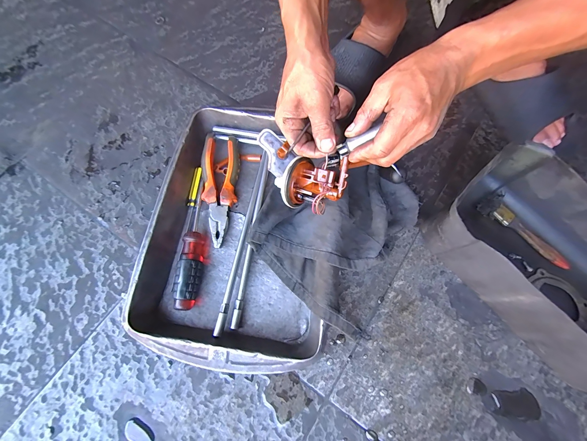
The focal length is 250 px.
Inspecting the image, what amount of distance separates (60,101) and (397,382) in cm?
70.1

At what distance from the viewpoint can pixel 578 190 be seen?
0.314 meters

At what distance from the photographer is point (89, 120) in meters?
0.425

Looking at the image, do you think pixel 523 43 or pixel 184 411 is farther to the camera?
pixel 184 411

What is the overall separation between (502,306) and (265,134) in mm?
394

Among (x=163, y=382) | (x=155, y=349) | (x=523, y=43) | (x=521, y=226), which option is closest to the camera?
(x=523, y=43)

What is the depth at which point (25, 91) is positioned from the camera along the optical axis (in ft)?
1.448

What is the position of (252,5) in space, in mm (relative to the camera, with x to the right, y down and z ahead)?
(-88, -457, 528)

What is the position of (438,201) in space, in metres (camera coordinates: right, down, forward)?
(0.236, -0.031, 0.401)

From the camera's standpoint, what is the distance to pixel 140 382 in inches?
12.32

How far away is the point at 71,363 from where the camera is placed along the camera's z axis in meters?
0.317

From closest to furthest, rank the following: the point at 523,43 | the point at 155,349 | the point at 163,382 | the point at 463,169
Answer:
the point at 523,43 → the point at 155,349 → the point at 163,382 → the point at 463,169

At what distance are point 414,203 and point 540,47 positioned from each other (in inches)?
8.14

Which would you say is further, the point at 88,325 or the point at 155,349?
the point at 88,325

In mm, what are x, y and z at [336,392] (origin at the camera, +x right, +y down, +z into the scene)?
(54, 220, 317)

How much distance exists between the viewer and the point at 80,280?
0.348m

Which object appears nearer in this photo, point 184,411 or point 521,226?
point 184,411

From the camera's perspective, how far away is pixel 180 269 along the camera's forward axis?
0.328m

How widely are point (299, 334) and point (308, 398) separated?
7.6 centimetres

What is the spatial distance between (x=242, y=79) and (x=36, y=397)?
55.6 cm

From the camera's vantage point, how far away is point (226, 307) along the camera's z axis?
32.2cm

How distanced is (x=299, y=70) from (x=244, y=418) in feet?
1.347

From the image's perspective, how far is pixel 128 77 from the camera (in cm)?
46.0
